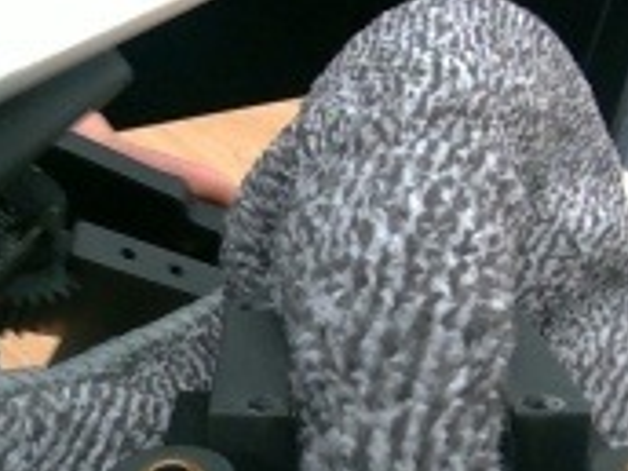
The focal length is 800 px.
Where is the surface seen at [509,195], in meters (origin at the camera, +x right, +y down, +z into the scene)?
(0.021, -0.004, 0.088)

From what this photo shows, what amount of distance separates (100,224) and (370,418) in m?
0.104

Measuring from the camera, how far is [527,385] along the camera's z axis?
0.259 feet

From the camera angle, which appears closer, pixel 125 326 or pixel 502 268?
pixel 502 268

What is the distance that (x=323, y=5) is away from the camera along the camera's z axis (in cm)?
146.8

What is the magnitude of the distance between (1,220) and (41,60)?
5.3 centimetres

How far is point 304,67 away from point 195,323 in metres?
1.421

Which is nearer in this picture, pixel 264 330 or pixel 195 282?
pixel 264 330

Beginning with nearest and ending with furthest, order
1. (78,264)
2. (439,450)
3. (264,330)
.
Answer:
(439,450) → (264,330) → (78,264)

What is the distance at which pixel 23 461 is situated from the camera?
8.6 cm

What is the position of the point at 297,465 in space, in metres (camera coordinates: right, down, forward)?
(-0.002, 0.022, 0.076)

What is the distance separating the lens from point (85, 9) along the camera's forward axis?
97mm

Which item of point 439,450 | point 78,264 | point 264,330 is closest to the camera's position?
point 439,450

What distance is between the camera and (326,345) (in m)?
0.079

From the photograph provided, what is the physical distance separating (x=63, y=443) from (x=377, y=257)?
0.137 feet

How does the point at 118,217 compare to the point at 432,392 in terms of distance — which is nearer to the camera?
the point at 432,392

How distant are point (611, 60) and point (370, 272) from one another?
1489 millimetres

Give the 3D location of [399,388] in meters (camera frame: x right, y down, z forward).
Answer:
(0.008, 0.015, 0.075)

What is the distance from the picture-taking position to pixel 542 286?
10.4 cm

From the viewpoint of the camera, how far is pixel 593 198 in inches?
4.38

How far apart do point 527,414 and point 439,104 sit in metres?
0.038

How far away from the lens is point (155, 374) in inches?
4.00

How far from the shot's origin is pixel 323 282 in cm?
8.3
